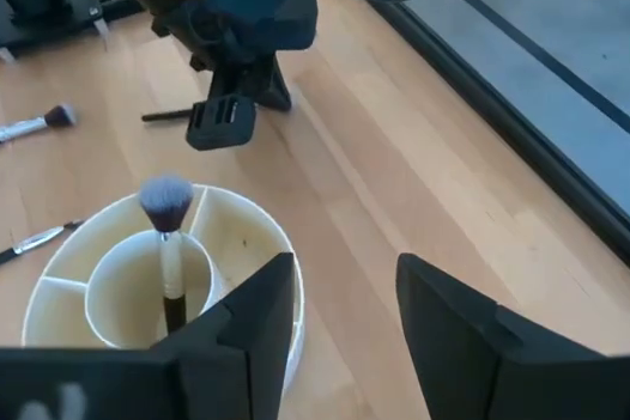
I want to add a text label beside the handle seen at [167, 114] on its side facing the gripper. Should it go to the right or left of the handle seen at [167, 114]?
(A) left
(B) right
(B)
If a second camera were placed far out along the first camera's view direction, facing back at it, which object would it see as closer, the brush seen at [167, 255] or the handle seen at [167, 114]?
(A) the handle
(B) the brush
(A)
Moving at the same steady speed straight from the camera, which could the gripper reach first, the handle seen at [167, 114] or the brush seen at [167, 255]?
(A) the handle
(B) the brush
(B)
